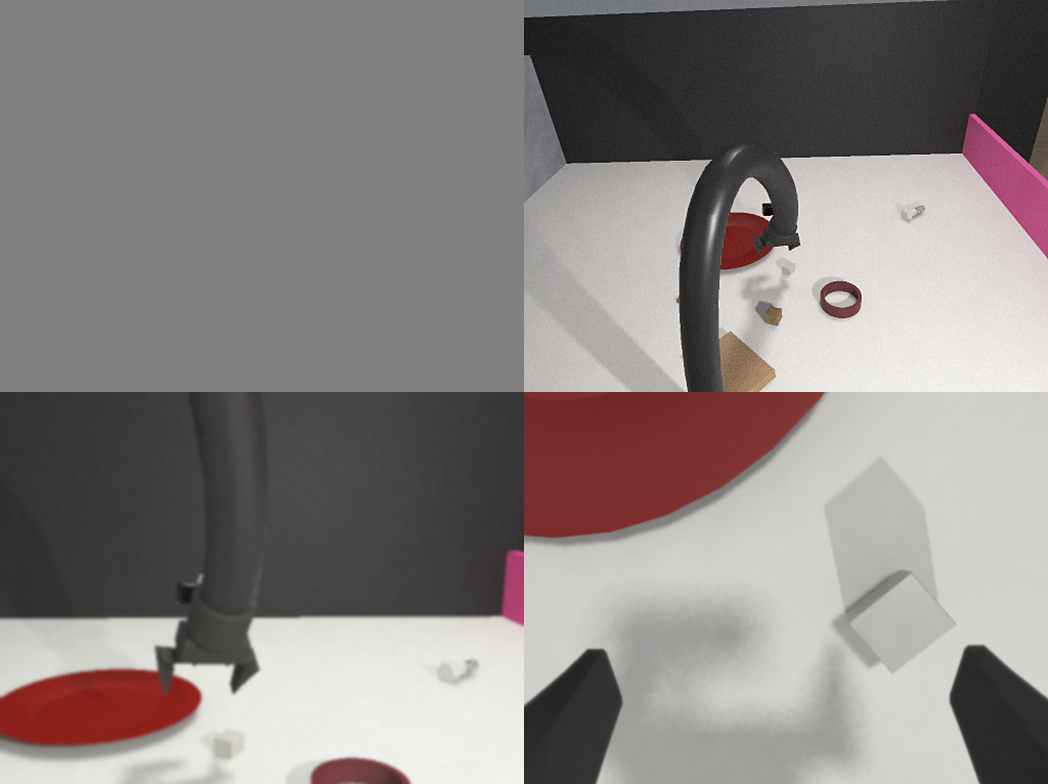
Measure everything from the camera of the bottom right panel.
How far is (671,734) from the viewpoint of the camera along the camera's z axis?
0.558 feet

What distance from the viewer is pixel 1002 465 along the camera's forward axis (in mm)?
150

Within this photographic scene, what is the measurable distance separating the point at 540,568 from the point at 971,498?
0.582 ft

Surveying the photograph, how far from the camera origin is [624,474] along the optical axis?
0.15 m

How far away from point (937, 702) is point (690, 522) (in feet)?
0.40

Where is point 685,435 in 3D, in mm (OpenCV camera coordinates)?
(-37, -57, 148)

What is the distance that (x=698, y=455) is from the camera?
0.480 ft

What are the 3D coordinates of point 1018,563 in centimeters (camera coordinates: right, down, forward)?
(8.6, -0.9, 15.2)

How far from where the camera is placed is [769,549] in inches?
6.30

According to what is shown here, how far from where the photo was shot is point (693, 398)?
148mm

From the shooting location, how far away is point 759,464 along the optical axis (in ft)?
0.52

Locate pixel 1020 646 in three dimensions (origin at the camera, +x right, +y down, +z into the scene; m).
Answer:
(0.087, 0.022, 0.154)

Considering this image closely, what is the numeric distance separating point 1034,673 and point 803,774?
9.7 cm

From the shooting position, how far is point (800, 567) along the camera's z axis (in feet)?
0.52

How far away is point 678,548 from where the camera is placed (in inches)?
6.44
